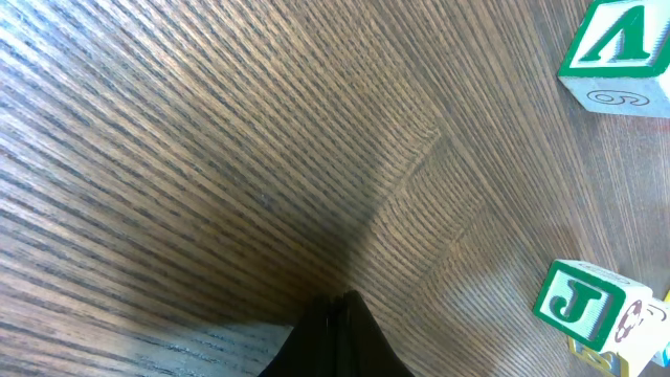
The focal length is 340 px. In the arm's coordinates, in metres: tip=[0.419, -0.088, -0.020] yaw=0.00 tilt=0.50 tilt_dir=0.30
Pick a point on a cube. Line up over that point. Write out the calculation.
Cube: pixel (592, 303)
Where the gripper would land: (328, 303)
Gap right in the image ≈ 0.116 m
Gap up in the image ≈ -0.028 m
Image right, in the arm's axes = (cos(yaw), sin(yaw)) = (cos(0.00), sin(0.00)) = (1.000, 0.000)
Image up, in the arm's axes = (-sin(yaw), cos(yaw)) = (0.000, 1.000)
Move = gap right × image right + gap up × image up = 0.116 × (1.000, 0.000) + (-0.028) × (0.000, 1.000) = (0.116, -0.028) m
Target = tip + move = (0.419, -0.088) + (0.116, -0.028) = (0.535, -0.116) m
Length of the move = √(0.116² + (-0.028)²) = 0.119 m
Lined up before moving (within 0.02 m)? 0.119 ≥ 0.02, so no
